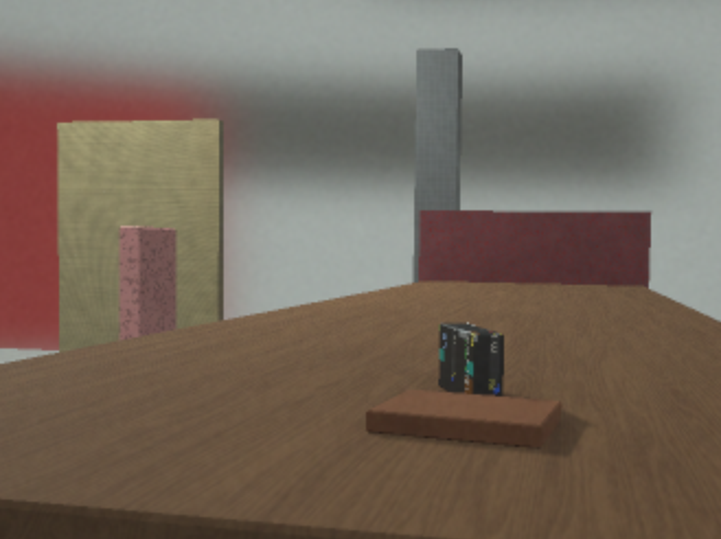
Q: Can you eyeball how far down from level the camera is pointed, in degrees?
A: 1
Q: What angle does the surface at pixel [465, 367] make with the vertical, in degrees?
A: 0
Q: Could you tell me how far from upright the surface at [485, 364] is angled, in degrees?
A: 0
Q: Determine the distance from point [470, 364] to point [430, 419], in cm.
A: 7
